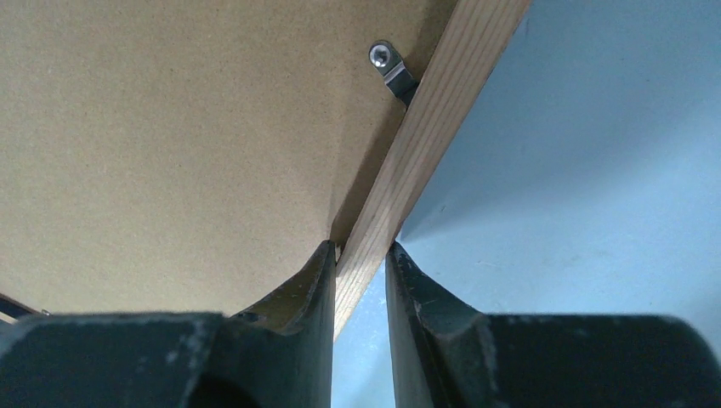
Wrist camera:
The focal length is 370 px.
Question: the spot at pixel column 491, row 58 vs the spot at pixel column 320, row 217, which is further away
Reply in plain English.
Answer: Checking the spot at pixel column 491, row 58 against the spot at pixel column 320, row 217, the farther from the camera turns out to be the spot at pixel column 320, row 217.

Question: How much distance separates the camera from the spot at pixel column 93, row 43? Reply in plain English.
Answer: The spot at pixel column 93, row 43 has a depth from the camera of 14.3 cm.

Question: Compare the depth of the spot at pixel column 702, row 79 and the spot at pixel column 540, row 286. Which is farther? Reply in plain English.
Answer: Between the spot at pixel column 702, row 79 and the spot at pixel column 540, row 286, the object deeper in the scene is the spot at pixel column 540, row 286.

